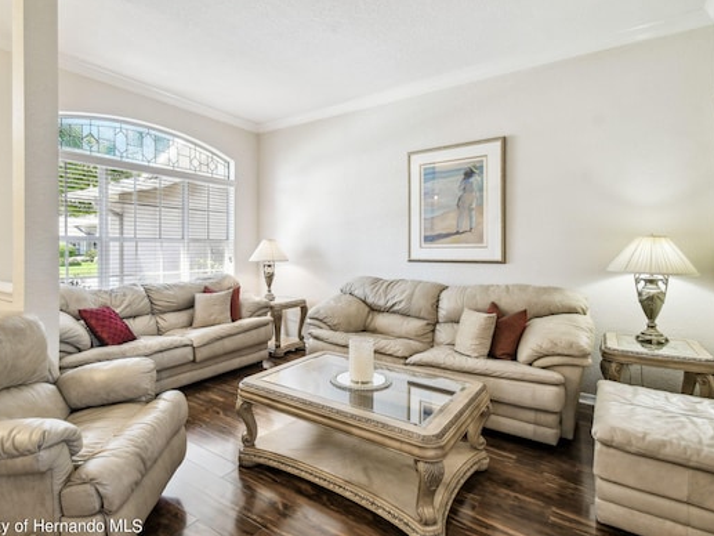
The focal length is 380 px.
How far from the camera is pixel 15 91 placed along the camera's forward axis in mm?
2104

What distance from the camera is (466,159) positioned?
3783 mm

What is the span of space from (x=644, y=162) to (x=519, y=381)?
6.53 feet

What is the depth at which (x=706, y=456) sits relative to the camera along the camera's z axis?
5.35ft

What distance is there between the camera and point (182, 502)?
6.25ft

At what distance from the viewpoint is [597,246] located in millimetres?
3282

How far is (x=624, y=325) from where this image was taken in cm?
319

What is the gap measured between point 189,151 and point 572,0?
401 centimetres

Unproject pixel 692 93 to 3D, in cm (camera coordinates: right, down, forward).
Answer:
(242, -127, 292)

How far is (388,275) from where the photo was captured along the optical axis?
4333 mm

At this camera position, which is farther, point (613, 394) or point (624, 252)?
point (624, 252)

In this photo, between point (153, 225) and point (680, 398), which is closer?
point (680, 398)

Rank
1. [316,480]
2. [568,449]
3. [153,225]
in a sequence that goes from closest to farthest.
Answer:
[316,480]
[568,449]
[153,225]

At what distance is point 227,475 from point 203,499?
0.69 feet

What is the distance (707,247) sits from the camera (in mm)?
2925

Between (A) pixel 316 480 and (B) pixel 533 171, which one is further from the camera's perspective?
(B) pixel 533 171

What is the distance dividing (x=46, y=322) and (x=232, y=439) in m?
1.36

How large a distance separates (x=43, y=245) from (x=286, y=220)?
3106 millimetres

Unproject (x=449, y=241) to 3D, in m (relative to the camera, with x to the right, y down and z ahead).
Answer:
(0.91, -0.28, 3.92)

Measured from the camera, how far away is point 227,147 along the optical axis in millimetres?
4875

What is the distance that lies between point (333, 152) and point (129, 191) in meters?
2.34

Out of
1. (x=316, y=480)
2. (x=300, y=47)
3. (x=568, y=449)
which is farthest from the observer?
(x=300, y=47)

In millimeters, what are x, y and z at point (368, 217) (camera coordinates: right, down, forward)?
(114, -588, 4444)
